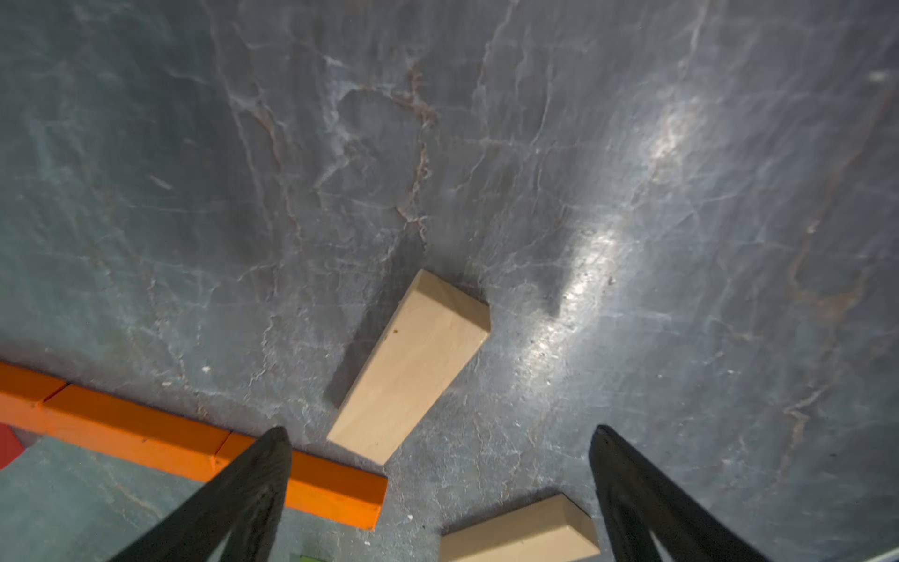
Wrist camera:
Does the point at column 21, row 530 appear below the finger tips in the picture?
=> Yes.
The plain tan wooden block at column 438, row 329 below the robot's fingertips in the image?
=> No.
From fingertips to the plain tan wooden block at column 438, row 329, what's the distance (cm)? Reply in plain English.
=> It's 3.5 cm.
